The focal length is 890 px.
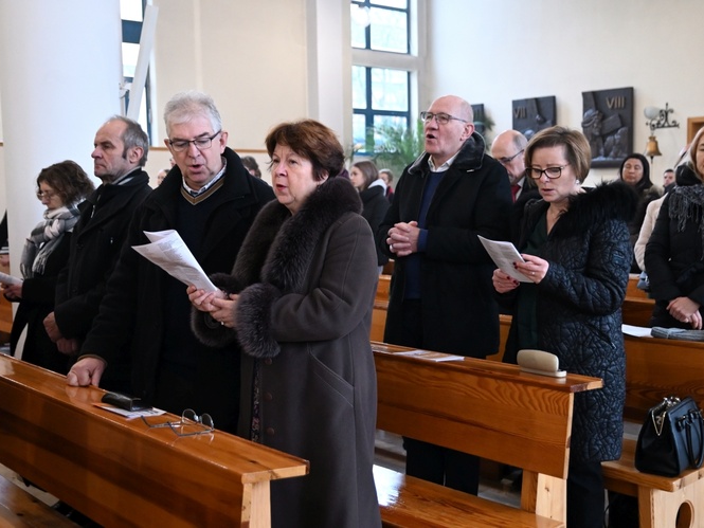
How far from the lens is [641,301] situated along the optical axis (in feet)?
14.4

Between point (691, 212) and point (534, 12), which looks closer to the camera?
point (691, 212)

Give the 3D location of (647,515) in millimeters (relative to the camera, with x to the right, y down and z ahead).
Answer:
(1003, 856, 3013)

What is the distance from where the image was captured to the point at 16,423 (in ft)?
9.56

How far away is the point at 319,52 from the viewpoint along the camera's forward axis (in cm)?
1201

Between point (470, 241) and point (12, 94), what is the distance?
2.81 m

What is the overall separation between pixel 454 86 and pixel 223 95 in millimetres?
5077

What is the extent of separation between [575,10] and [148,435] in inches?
501

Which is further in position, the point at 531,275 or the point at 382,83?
the point at 382,83

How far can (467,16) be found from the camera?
1535 centimetres

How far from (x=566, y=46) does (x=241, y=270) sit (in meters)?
12.2

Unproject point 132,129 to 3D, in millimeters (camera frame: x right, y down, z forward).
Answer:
(-826, -507, 3368)

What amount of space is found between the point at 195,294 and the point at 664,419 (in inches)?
65.9

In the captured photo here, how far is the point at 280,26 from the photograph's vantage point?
12341 millimetres

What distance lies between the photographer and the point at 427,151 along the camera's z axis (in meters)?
3.39

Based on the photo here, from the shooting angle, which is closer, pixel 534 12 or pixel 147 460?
pixel 147 460

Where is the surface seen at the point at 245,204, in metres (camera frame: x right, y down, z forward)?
(-0.32, -0.18, 2.71)

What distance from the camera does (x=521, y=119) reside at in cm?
1421

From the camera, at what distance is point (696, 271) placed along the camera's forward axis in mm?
3612

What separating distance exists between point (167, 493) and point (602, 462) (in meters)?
1.71

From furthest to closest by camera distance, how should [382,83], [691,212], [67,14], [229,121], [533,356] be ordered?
[382,83] → [229,121] → [67,14] → [691,212] → [533,356]

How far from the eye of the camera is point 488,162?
3277mm

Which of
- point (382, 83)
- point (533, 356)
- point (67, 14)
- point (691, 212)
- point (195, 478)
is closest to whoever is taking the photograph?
point (195, 478)
